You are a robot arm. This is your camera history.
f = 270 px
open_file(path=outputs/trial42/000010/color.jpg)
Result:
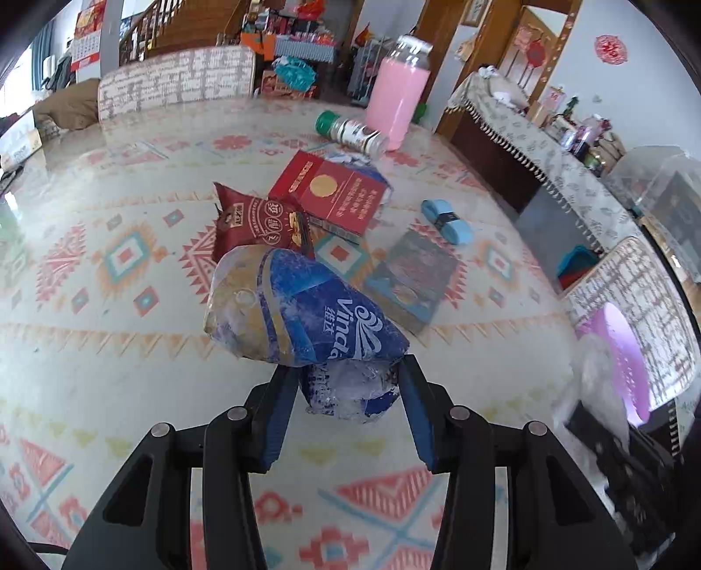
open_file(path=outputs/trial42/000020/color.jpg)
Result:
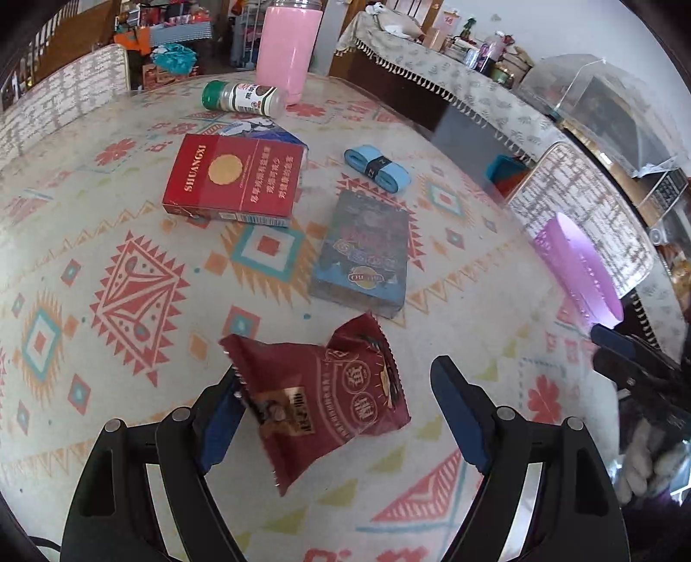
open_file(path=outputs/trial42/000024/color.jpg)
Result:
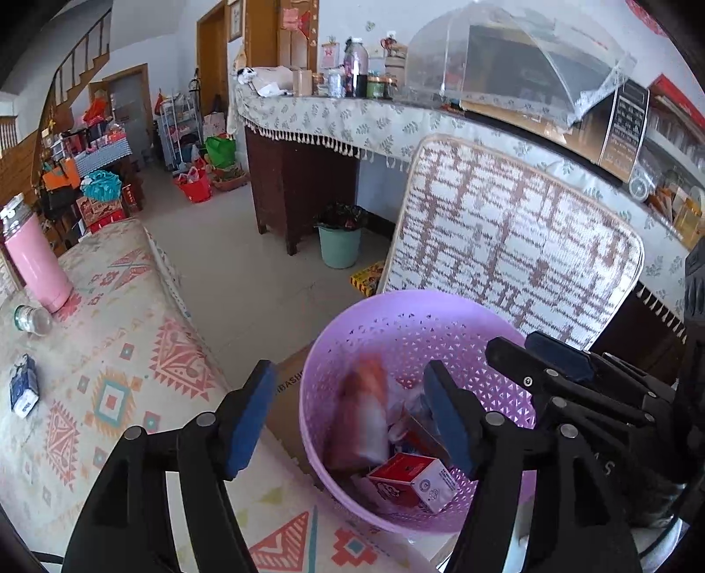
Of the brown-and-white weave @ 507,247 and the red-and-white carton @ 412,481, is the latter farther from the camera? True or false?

false

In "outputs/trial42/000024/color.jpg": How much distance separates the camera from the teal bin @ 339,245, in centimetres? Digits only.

137.0

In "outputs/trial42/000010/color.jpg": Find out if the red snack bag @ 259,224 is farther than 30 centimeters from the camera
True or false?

false

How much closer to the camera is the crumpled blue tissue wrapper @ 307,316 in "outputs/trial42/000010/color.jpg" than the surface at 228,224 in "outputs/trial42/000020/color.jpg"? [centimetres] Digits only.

7.2

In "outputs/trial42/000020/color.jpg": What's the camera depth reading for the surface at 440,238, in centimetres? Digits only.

21.5

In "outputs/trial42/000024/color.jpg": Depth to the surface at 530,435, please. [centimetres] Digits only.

6.4

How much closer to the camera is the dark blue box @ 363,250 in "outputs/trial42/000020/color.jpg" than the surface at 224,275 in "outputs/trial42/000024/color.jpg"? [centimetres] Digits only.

127.3

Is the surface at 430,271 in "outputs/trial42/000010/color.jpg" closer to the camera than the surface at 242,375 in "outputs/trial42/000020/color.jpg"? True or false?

false

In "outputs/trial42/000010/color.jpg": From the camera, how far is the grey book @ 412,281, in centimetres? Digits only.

19.7

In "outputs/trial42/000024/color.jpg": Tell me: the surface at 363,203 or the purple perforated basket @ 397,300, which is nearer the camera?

purple perforated basket @ 397,300

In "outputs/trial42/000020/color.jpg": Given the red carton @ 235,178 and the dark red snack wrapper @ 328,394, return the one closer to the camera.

dark red snack wrapper

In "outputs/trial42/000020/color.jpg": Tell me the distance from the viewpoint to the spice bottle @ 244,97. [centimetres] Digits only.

22.9

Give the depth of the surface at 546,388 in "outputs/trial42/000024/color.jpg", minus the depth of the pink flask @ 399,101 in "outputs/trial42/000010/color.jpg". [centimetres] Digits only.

-20.8

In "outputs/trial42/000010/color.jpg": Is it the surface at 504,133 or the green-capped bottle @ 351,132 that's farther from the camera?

surface at 504,133

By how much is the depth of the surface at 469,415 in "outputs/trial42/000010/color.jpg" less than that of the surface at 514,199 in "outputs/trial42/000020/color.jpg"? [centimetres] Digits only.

50.0

